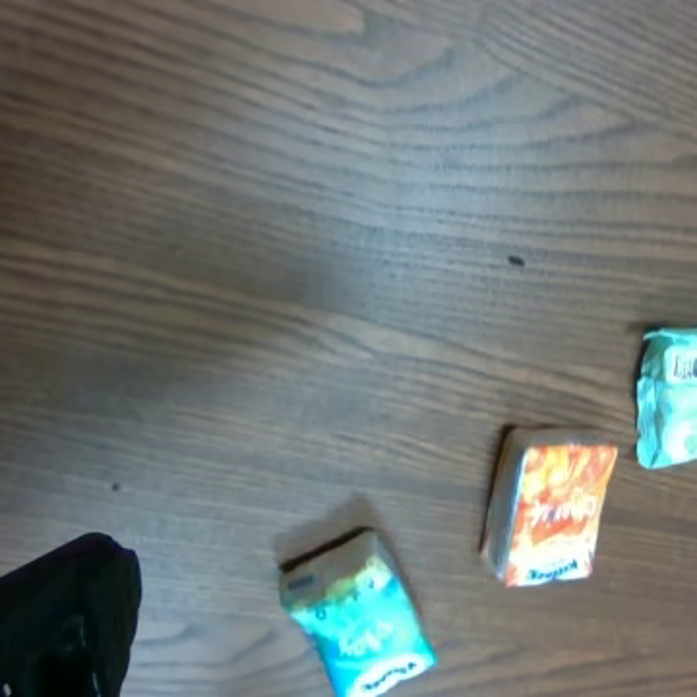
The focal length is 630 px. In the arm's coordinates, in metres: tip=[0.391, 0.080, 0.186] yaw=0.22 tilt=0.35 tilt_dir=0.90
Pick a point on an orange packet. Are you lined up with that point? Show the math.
Orange packet: pixel (554, 465)
Going straight down, the gripper lands at: (305, 325)
Offset right in the image ≈ 0.111 m
Offset up in the image ≈ -0.067 m
Image right, in the arm's axes = (cos(yaw), sin(yaw)) = (cos(0.22), sin(0.22)) = (0.976, 0.218)
Image up, in the arm's axes = (-sin(yaw), cos(yaw)) = (-0.218, 0.976)
Move = offset right × image right + offset up × image up = 0.111 × (0.976, 0.218) + (-0.067) × (-0.218, 0.976) = (0.123, -0.041) m
Target = tip + move = (0.391, 0.080) + (0.123, -0.041) = (0.514, 0.039) m
Length of the move = √(0.123² + (-0.041)²) = 0.130 m
Lined up (within 0.02 m)? 0.130 ≥ 0.02, so no
